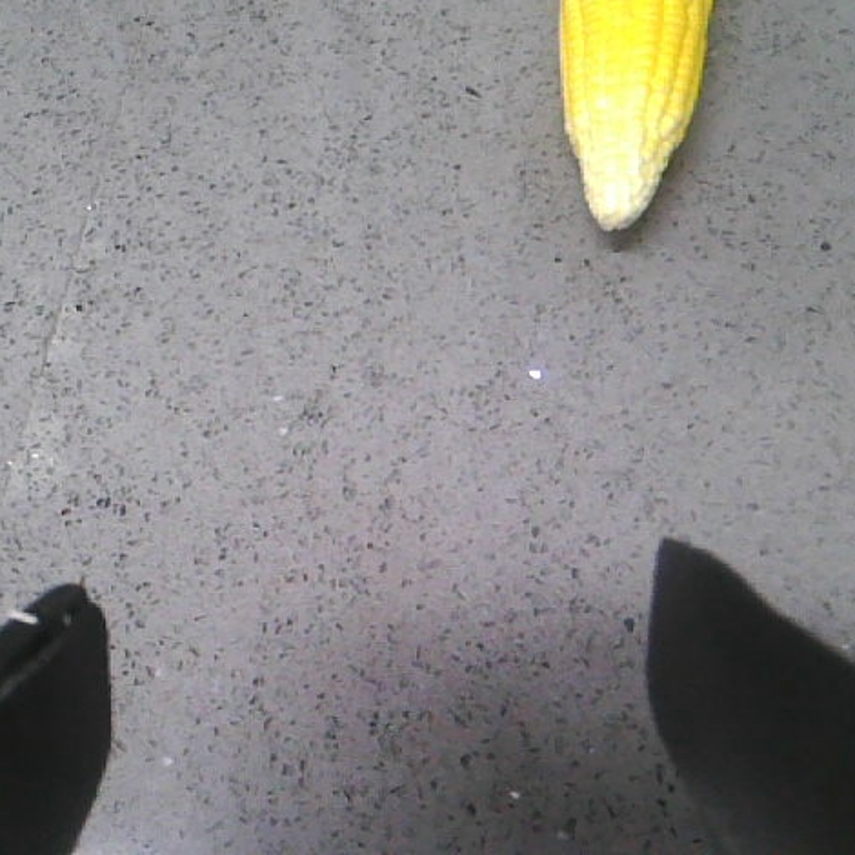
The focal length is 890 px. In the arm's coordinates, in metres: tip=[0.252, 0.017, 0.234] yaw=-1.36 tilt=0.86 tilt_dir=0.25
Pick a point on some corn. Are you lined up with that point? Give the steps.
Corn: at (633, 37)
Where the gripper would land if lowered vertically: (414, 759)
Offset right in the picture ≈ 0.076 m
Offset up in the picture ≈ 0.197 m
Picture right, in the arm's axes = (cos(yaw), sin(yaw)) = (cos(-1.36), sin(-1.36)) = (0.209, -0.978)
Picture up, in the arm's axes = (-sin(yaw), cos(yaw)) = (0.978, 0.209)
Move = offset right × picture right + offset up × picture up = 0.076 × (0.209, -0.978) + 0.197 × (0.978, 0.209) = (0.209, -0.033) m
Target = tip + move = (0.252, 0.017) + (0.209, -0.033) = (0.461, -0.016) m
Distance to move = √(0.209² + (-0.033)²) = 0.212 m
Lined up (within 0.02 m)? 0.212 ≥ 0.02, so no
